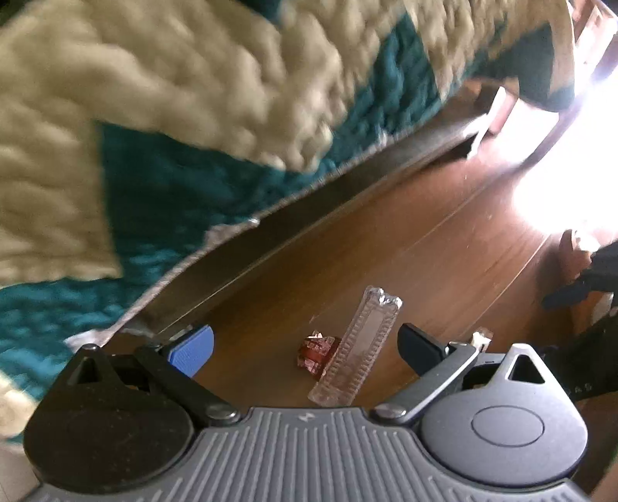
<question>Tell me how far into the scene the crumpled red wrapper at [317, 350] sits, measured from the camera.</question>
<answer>0.337 m</answer>
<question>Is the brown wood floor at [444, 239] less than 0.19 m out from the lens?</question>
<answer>no</answer>
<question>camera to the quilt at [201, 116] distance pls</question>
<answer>0.098 m</answer>
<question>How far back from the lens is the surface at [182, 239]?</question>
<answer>0.160 m</answer>
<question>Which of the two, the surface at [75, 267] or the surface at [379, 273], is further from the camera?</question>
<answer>the surface at [379, 273]</answer>
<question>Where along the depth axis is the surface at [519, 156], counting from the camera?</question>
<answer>0.439 m</answer>
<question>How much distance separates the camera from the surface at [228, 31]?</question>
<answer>0.075 m</answer>
